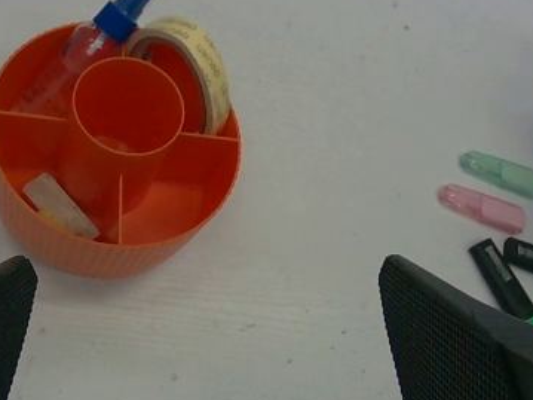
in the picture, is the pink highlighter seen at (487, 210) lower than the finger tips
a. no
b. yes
a. no
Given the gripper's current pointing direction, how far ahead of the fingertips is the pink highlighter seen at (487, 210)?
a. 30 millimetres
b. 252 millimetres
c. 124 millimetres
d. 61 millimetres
b. 252 millimetres
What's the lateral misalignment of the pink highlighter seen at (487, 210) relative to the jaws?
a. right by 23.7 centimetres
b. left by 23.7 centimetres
a. right by 23.7 centimetres
